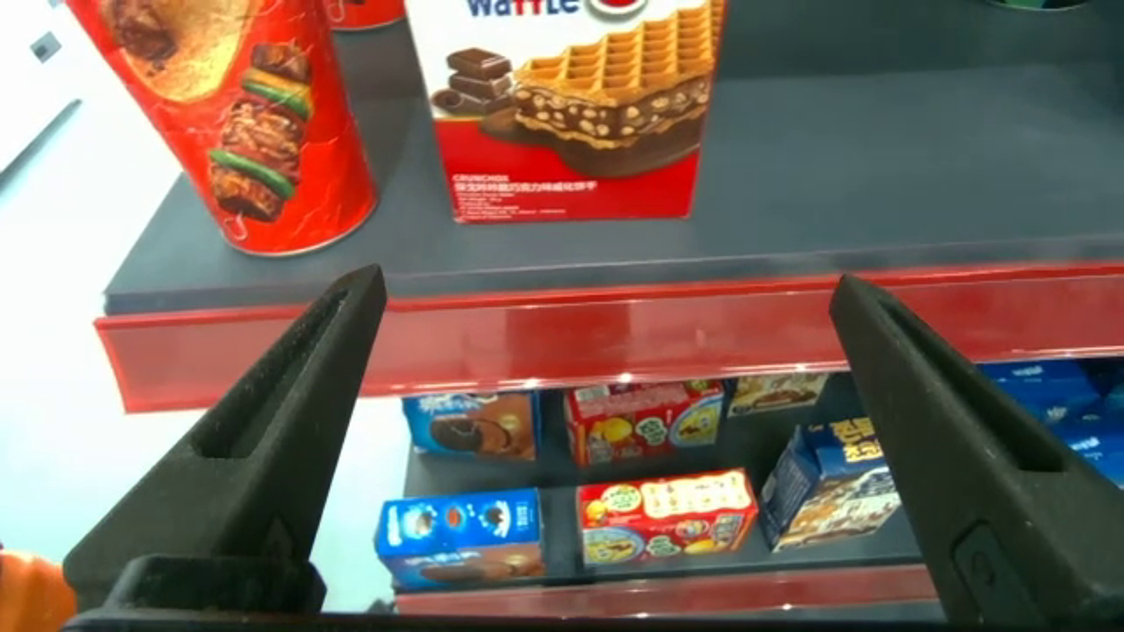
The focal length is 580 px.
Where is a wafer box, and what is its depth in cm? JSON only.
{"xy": [571, 79], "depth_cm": 17.6}
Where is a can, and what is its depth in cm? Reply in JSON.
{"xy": [223, 64], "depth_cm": 16.2}
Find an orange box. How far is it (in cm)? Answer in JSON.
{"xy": [650, 518], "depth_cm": 46.6}
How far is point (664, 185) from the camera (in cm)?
20.5
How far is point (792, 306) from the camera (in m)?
0.203
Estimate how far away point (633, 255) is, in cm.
20.3
